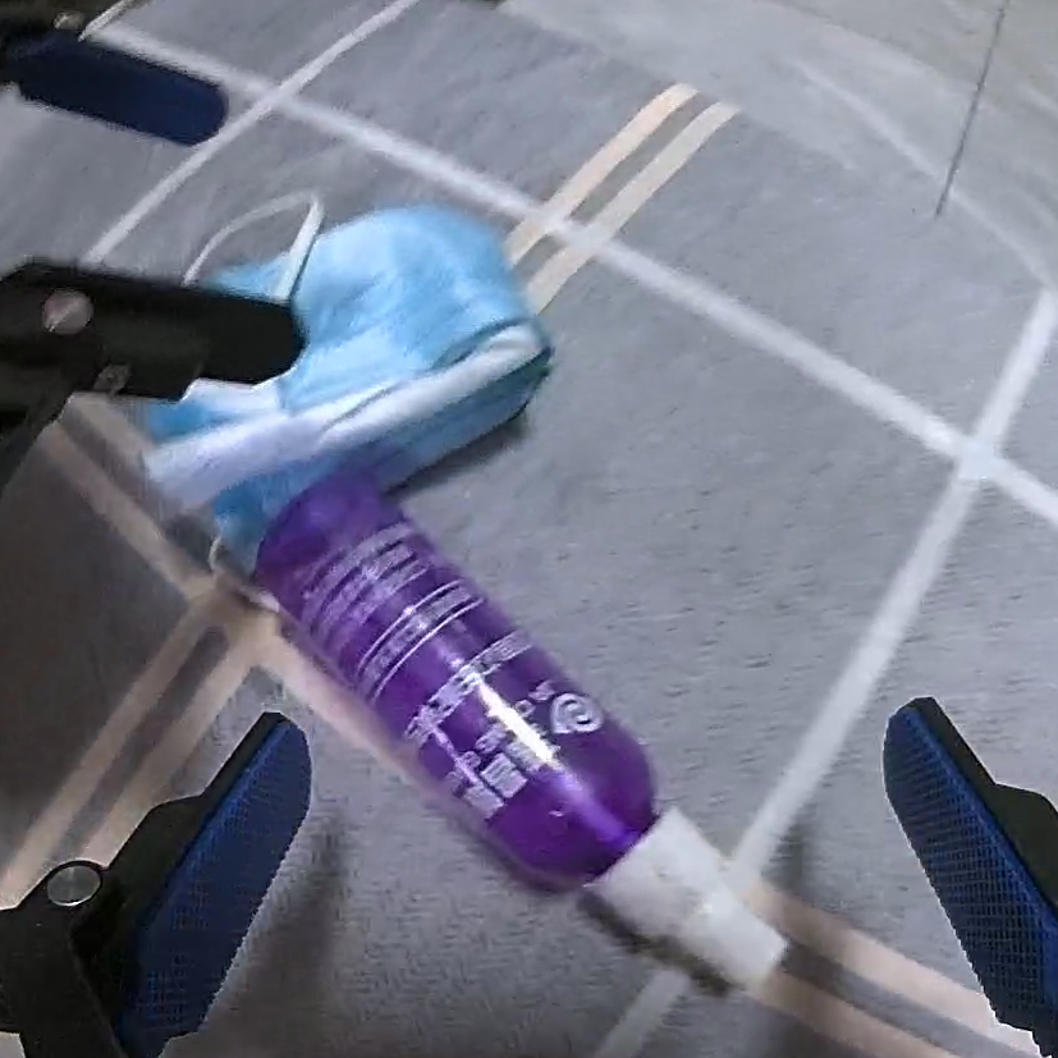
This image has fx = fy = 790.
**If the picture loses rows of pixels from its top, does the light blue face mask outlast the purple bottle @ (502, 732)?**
no

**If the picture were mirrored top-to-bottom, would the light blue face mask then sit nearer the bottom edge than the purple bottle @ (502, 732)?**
yes

